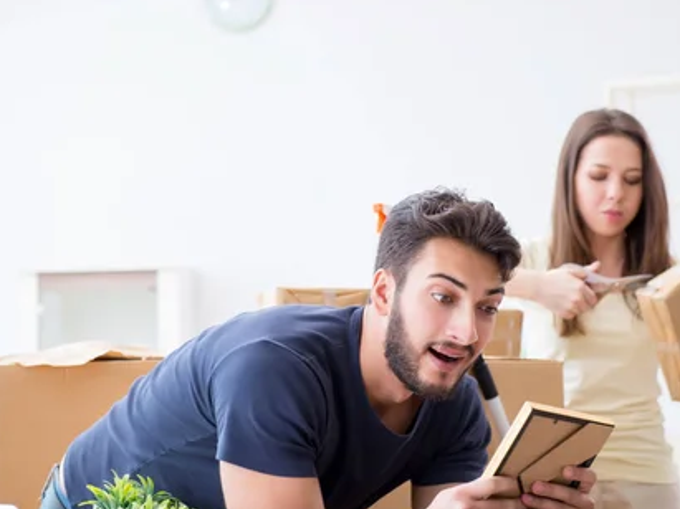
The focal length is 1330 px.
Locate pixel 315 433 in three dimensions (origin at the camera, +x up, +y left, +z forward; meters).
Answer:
(-0.20, 0.03, 1.47)

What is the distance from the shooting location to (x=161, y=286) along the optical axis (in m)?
4.15

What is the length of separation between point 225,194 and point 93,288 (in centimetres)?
56

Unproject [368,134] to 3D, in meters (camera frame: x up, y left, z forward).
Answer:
(0.39, -0.09, 4.30)

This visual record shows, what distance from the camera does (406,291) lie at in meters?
1.54

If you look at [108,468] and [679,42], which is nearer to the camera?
[108,468]

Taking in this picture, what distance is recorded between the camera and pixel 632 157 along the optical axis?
239 centimetres

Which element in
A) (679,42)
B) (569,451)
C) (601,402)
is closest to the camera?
(569,451)

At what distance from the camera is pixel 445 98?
168 inches

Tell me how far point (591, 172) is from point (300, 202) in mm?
2052

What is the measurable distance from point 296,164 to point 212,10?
0.58 metres

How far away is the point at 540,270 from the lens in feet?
7.99

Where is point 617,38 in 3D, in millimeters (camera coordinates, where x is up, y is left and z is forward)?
(670, -862, 4117)

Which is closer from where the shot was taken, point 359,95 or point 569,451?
point 569,451

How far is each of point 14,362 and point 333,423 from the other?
0.74 metres

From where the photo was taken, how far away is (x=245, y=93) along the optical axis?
4408 mm

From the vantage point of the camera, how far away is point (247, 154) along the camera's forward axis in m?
4.41

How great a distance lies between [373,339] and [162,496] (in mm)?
303

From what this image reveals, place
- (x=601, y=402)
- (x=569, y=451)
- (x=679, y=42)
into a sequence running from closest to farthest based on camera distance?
(x=569, y=451) → (x=601, y=402) → (x=679, y=42)

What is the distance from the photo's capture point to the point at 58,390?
2074 millimetres

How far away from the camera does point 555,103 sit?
4.17 metres

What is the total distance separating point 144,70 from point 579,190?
2.40 metres
